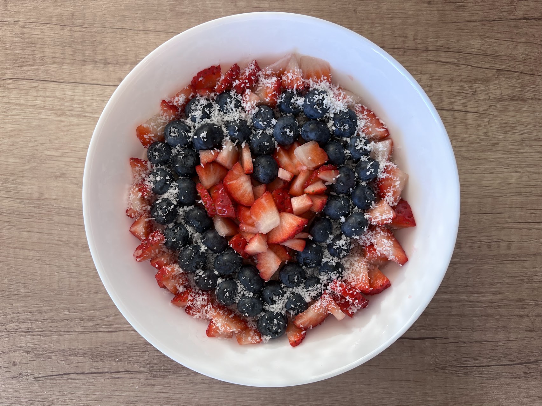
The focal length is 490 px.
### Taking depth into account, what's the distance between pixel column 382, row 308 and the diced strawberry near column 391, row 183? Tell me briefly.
approx 7 centimetres

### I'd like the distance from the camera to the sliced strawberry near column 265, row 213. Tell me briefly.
About 28 centimetres from the camera.

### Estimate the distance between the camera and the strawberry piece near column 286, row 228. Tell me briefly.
About 28 centimetres from the camera.

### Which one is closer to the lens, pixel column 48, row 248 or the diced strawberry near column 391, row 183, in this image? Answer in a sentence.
Pretty sure it's the diced strawberry near column 391, row 183.

